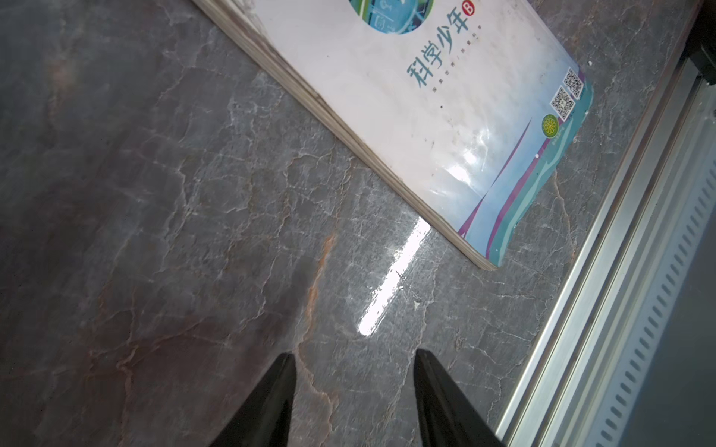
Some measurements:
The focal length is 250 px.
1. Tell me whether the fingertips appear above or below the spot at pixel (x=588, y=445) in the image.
Above
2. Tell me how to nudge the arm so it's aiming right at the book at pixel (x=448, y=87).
Right 69 millimetres and up 87 millimetres
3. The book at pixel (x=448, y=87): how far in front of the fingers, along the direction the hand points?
145 millimetres
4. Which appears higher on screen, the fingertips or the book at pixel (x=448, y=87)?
The book at pixel (x=448, y=87)
